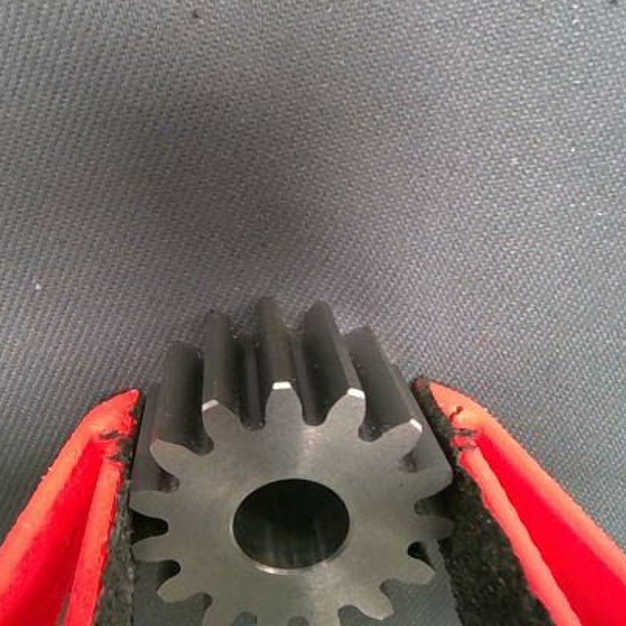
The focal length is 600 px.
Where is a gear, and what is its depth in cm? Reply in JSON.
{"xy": [288, 461], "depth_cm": 7.1}
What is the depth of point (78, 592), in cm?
6.0
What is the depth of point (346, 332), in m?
0.093
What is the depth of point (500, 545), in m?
0.066
